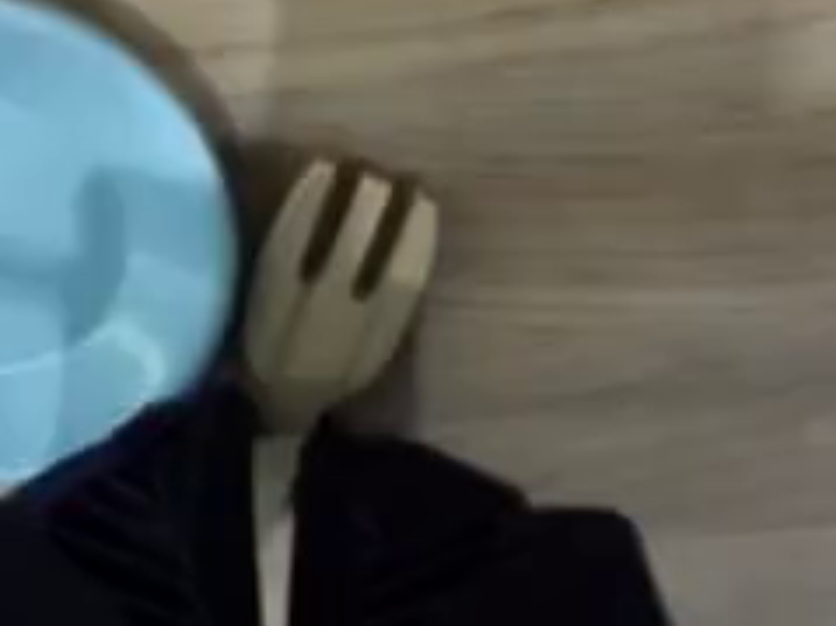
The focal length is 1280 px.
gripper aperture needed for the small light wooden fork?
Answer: 26 millimetres
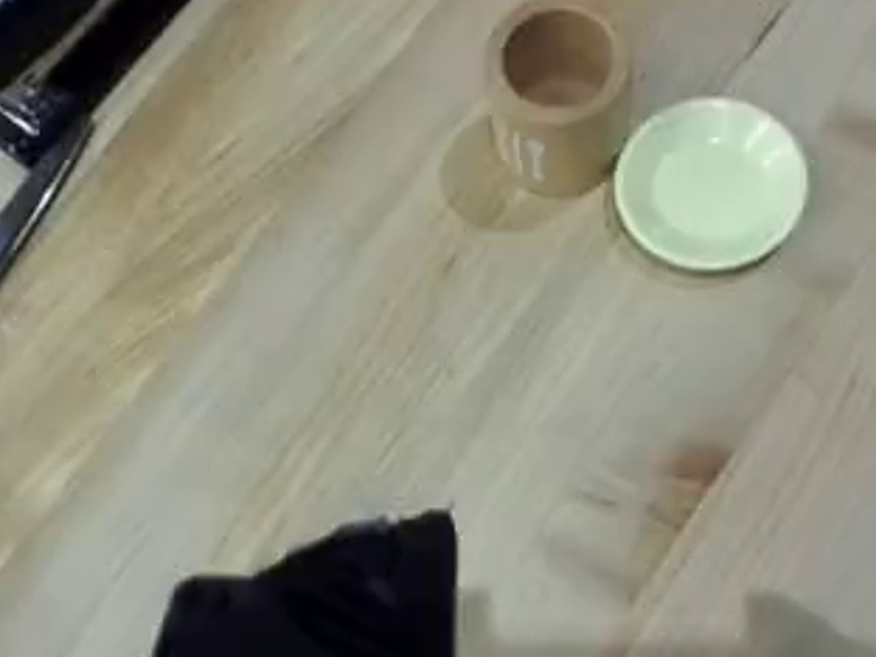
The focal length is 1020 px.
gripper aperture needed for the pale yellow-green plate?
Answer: 78 millimetres
